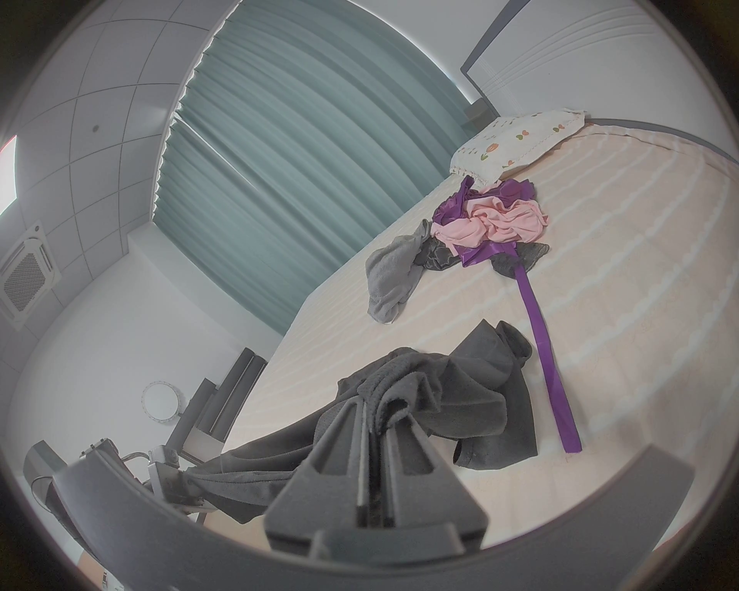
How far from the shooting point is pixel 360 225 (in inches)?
65.72

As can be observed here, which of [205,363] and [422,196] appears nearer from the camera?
[422,196]

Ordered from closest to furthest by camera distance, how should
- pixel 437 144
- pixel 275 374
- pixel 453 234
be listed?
pixel 453 234, pixel 275 374, pixel 437 144

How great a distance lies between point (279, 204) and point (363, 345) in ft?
5.522

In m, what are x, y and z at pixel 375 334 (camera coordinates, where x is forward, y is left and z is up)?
(0.502, -0.018, -0.098)

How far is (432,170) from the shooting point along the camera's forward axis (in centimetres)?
129.8

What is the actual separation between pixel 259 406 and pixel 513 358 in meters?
1.004

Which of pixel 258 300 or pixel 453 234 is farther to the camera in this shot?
pixel 258 300

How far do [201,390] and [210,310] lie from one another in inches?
40.07

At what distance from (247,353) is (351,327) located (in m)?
2.431

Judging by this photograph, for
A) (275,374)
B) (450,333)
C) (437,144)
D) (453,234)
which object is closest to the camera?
(450,333)

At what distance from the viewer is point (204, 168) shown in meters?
1.435

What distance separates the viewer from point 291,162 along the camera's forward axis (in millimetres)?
1389

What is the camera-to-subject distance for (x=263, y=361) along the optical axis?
246.7cm

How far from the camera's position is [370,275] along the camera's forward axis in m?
0.556

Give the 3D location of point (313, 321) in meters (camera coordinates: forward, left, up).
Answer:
(1.046, 0.297, -0.138)

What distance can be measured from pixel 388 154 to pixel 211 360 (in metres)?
3.099

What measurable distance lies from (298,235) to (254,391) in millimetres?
1392

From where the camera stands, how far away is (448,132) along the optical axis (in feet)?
3.729

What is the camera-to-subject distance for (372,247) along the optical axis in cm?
121.4

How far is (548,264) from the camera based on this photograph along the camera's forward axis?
245mm

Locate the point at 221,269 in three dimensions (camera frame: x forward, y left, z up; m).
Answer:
(2.222, 1.924, 0.343)
